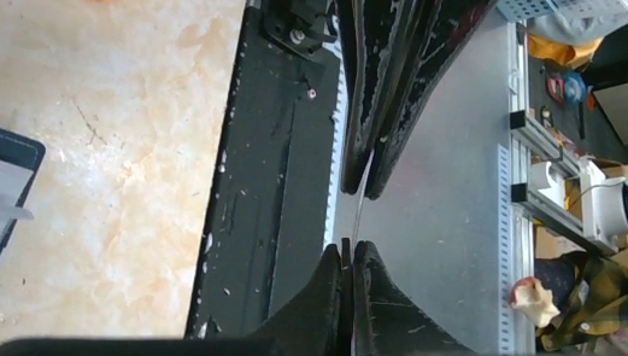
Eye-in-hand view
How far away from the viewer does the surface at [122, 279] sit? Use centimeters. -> Looks like 34 cm.
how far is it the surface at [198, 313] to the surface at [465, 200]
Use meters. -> 0.43 m or so.
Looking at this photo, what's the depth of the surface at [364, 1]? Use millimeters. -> The surface at [364, 1] sits about 121 mm away.
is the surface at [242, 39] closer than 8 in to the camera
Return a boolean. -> false
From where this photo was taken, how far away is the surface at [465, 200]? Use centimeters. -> Close to 68 cm.
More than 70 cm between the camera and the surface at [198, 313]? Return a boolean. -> false
